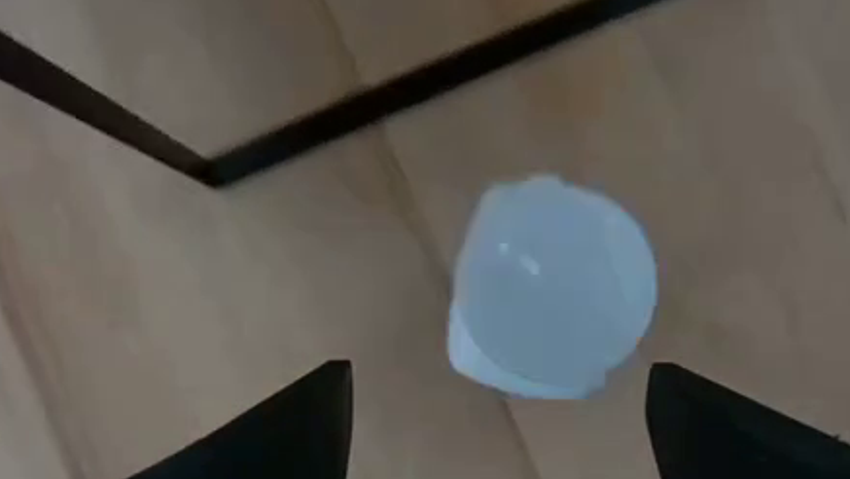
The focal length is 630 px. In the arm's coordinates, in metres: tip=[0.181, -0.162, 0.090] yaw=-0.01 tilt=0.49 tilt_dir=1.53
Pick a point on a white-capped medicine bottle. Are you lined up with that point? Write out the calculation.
White-capped medicine bottle: at (551, 287)
Where the gripper would land: (502, 395)
Offset right in the picture ≈ 0.008 m
Offset up in the picture ≈ 0.020 m
Picture right, in the arm's axes = (cos(yaw), sin(yaw)) = (cos(-0.01), sin(-0.01)) = (1.000, -0.010)
Picture up, in the arm's axes = (-sin(yaw), cos(yaw)) = (0.010, 1.000)
Move = offset right × picture right + offset up × picture up = 0.008 × (1.000, -0.010) + 0.020 × (0.010, 1.000) = (0.008, 0.020) m
New position = tip + move = (0.181, -0.162) + (0.008, 0.020) = (0.189, -0.142) m
Distance to move = √(0.008² + 0.020²) = 0.022 m
Lined up (within 0.02 m)? 0.022 ≥ 0.02, so no
